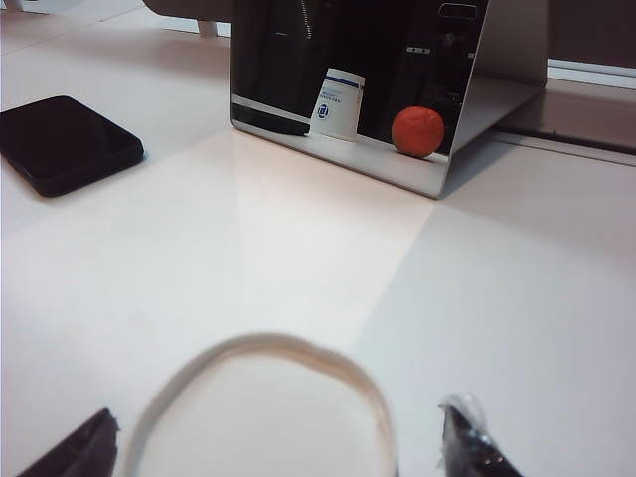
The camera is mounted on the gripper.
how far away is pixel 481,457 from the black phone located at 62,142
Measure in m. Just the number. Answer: 0.372
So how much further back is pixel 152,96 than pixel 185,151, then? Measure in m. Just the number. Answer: 0.087
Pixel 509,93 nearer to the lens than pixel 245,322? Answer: No.
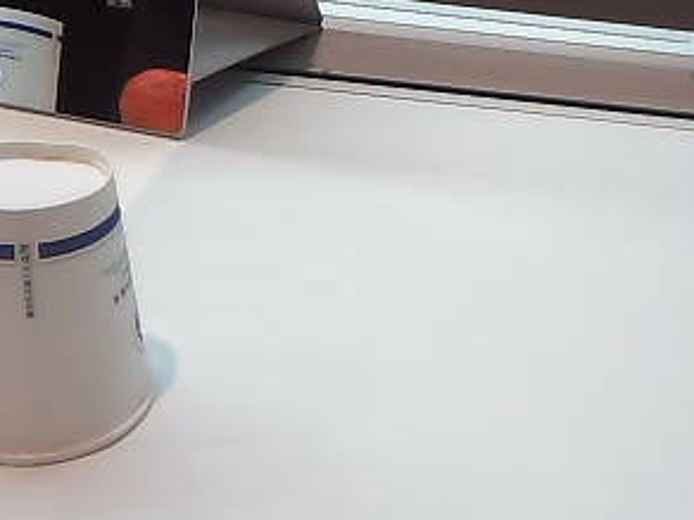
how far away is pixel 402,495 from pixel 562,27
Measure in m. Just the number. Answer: 0.532
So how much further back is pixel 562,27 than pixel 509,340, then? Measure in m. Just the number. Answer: 0.365
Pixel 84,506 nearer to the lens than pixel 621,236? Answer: Yes.
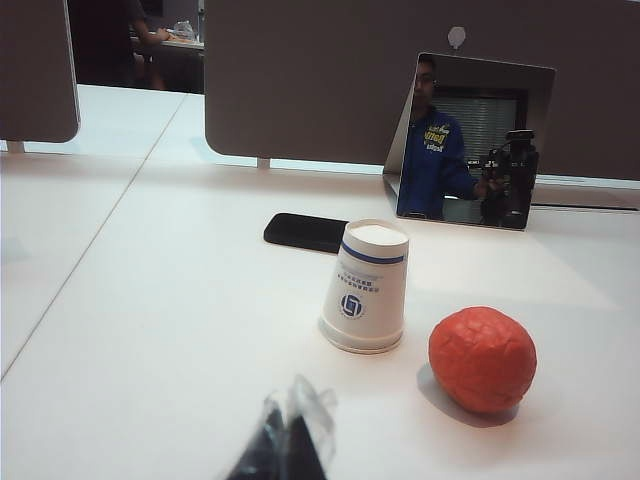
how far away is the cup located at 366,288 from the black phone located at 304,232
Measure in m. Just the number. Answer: 0.216
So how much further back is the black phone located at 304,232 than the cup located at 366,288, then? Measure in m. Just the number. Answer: 0.202
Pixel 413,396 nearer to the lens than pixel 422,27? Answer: Yes.
